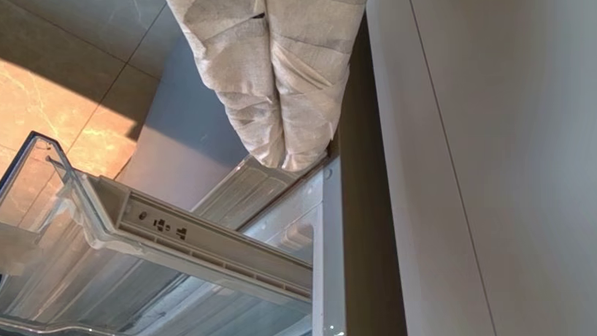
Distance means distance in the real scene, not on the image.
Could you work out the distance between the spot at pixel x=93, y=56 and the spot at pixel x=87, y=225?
As the crow flies, the spot at pixel x=93, y=56 to the spot at pixel x=87, y=225 is 1.086 meters.
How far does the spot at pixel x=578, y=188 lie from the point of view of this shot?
The z-distance from the camera to the spot at pixel x=578, y=188 is 0.253 meters.
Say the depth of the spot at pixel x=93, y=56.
The range from the camera to the spot at pixel x=93, y=56 is 1.312 meters.
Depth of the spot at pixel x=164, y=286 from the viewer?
Looking through the camera, the spot at pixel x=164, y=286 is about 0.572 meters away.
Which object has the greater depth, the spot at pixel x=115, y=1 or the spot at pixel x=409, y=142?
Measured from the camera, the farther of the spot at pixel x=115, y=1 and the spot at pixel x=409, y=142 is the spot at pixel x=115, y=1.
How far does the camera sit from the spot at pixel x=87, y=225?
The spot at pixel x=87, y=225 appears at a camera distance of 0.364 meters.
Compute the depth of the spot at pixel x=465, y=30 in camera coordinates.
The camera sees the spot at pixel x=465, y=30 at a depth of 0.395 meters.
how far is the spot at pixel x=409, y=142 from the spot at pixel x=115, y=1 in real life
The distance separating the spot at pixel x=115, y=1 and the spot at pixel x=409, y=142 is roughly 1.037 meters.
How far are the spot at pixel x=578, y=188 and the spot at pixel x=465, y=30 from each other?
The Euclidean distance from the spot at pixel x=578, y=188 to the spot at pixel x=465, y=30 measures 0.193 meters.
